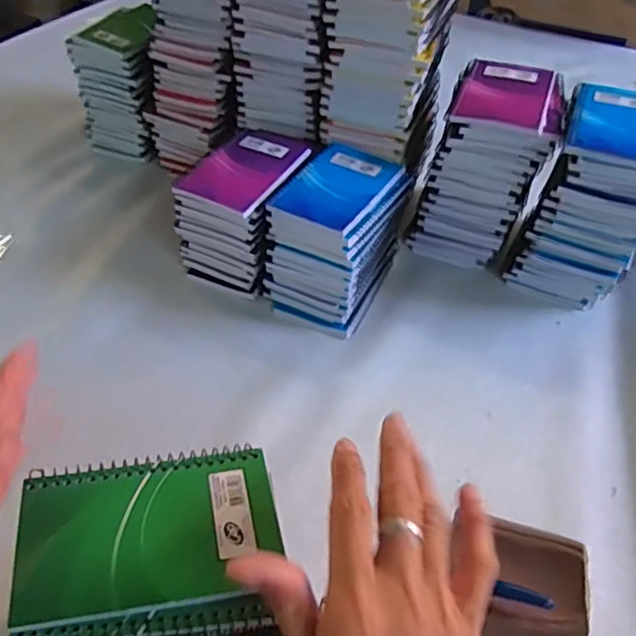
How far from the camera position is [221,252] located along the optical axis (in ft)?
2.046

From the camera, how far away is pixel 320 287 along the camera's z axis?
59.5cm

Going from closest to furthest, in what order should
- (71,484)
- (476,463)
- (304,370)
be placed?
(71,484) < (476,463) < (304,370)

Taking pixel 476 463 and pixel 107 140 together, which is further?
pixel 107 140

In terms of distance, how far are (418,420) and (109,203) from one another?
1.507ft

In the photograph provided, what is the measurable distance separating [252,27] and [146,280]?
0.922 ft

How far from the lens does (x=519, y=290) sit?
68.3cm

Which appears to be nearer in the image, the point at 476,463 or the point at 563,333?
the point at 476,463

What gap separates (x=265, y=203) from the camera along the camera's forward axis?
0.575 metres

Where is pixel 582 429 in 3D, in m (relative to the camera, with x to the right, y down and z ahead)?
(0.226, 0.098, 0.546)

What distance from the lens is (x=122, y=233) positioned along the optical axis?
28.02 inches

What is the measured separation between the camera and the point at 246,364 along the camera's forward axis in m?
0.572

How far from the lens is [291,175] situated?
1.993 ft

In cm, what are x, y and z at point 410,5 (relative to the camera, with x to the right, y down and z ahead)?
(7.7, -26.8, 55.3)

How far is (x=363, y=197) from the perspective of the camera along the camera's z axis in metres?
0.581

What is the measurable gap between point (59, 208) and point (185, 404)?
1.146 ft

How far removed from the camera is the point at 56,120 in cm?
89.9

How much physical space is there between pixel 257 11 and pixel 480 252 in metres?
0.339

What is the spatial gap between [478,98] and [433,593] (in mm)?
501

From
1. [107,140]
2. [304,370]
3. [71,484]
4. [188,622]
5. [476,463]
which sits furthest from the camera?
[107,140]

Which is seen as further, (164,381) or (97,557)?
(164,381)

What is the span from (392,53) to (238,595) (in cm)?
49.2

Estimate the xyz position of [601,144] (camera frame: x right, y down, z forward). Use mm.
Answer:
(241, -147, 557)
